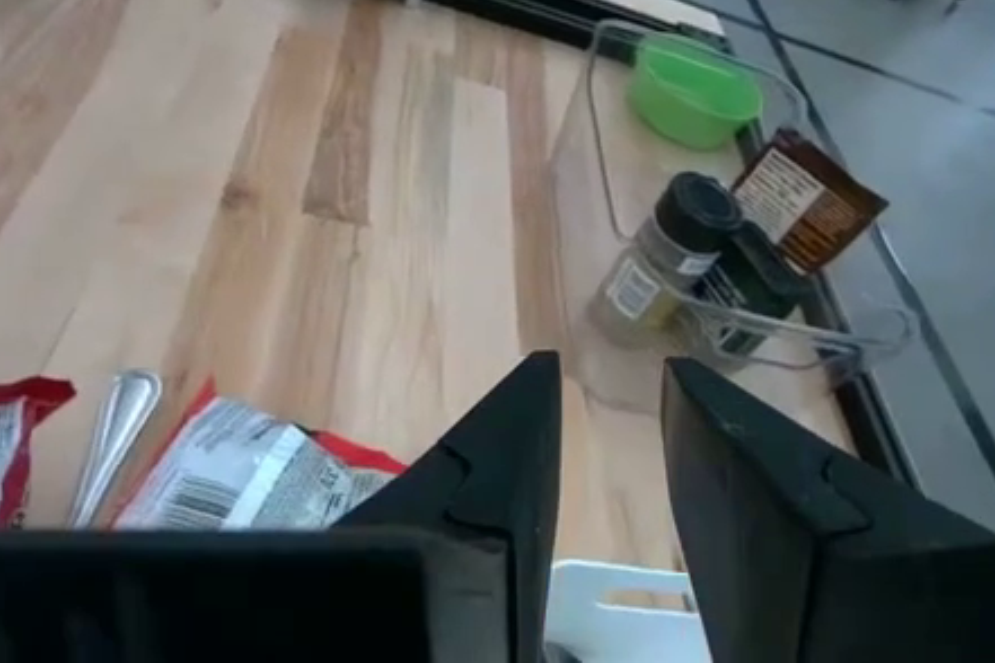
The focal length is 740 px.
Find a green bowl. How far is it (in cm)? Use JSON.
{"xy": [693, 95], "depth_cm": 60.1}
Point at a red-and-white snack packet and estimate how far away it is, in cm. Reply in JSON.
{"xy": [247, 472], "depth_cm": 27.2}
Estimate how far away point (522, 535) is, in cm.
6.5
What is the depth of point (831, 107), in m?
3.138
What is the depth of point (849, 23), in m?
3.885
